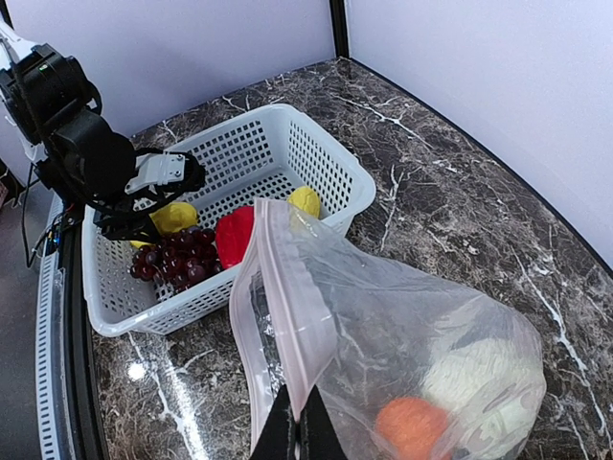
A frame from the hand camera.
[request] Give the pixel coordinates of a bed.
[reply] Bed not found
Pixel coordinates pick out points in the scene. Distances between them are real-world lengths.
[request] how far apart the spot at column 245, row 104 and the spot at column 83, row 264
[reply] Approx. 20.4 in
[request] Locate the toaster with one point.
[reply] Not visible
